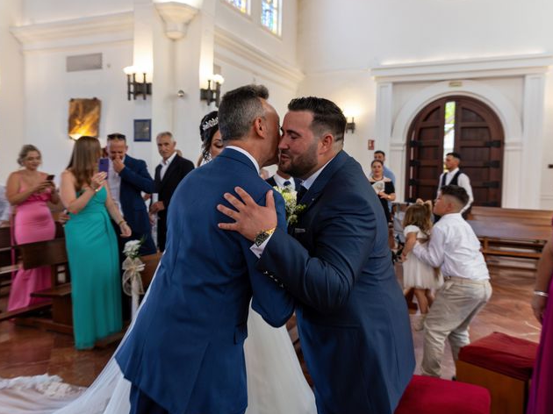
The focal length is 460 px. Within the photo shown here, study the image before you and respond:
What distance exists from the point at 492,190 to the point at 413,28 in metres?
4.52

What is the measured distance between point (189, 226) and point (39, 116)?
28.3 feet

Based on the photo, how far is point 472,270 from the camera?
3.35 meters

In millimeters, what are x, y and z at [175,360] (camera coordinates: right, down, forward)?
(-308, 472, 1416)

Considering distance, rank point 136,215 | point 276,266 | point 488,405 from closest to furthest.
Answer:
point 276,266
point 488,405
point 136,215

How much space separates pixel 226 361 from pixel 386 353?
1.77ft

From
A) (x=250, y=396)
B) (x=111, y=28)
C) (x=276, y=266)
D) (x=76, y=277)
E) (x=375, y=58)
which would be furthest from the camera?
(x=375, y=58)

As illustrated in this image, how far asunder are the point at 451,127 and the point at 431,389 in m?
10.6

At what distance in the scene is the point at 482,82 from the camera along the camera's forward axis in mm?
11199

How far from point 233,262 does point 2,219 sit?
5.62 metres

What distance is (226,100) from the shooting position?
155 centimetres

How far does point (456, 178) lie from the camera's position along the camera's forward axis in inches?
325

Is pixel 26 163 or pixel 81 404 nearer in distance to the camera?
pixel 81 404

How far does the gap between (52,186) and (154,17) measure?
11.8 ft

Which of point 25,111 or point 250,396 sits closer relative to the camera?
point 250,396

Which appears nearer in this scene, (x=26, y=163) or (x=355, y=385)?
(x=355, y=385)

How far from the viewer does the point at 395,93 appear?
1198 cm

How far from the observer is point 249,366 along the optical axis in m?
2.57

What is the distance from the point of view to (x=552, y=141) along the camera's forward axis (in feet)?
35.1

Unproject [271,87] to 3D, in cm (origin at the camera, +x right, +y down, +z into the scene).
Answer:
(-12, -294, 1133)

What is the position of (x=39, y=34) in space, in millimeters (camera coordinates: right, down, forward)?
(-4322, -3151, 8423)

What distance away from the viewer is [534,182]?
10.8m

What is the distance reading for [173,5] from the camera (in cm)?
730
